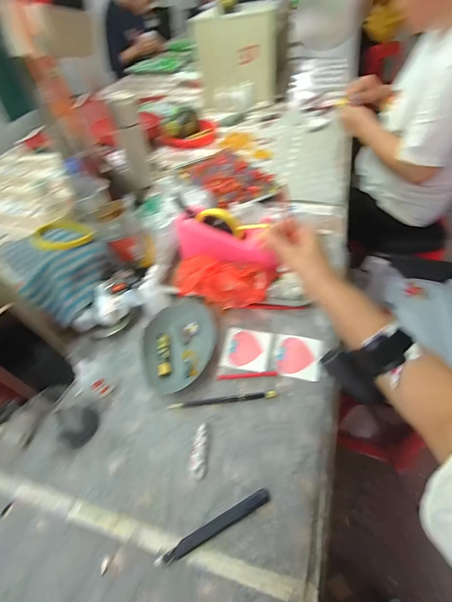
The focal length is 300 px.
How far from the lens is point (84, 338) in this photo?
550 millimetres

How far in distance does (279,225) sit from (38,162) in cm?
99.6

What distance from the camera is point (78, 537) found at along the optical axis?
367mm

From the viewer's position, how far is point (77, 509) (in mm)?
388

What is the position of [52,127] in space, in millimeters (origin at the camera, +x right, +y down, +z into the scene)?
(-334, -334, 581)

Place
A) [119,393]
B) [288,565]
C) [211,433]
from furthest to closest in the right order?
[119,393], [211,433], [288,565]

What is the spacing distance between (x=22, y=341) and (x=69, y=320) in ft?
0.314

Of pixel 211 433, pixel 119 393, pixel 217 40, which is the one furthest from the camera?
pixel 217 40

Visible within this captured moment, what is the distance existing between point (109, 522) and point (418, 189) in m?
1.049

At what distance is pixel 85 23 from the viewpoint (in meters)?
0.519

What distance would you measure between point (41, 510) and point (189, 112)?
1.144m

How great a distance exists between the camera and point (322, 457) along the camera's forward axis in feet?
1.312

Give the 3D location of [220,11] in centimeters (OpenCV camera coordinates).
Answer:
(-1.8, -99.6, 103.4)

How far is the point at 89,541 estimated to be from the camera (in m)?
0.364

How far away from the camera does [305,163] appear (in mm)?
883

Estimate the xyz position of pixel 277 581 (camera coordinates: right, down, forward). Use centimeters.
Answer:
(5.6, 30.2, 32.4)

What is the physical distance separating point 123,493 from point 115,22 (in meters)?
2.197

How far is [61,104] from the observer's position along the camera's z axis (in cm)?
53.4

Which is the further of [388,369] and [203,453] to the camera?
[203,453]

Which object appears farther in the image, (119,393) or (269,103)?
(269,103)

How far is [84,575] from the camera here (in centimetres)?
34.5

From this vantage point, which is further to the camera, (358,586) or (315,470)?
(358,586)

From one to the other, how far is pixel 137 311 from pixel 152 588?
38.7 cm
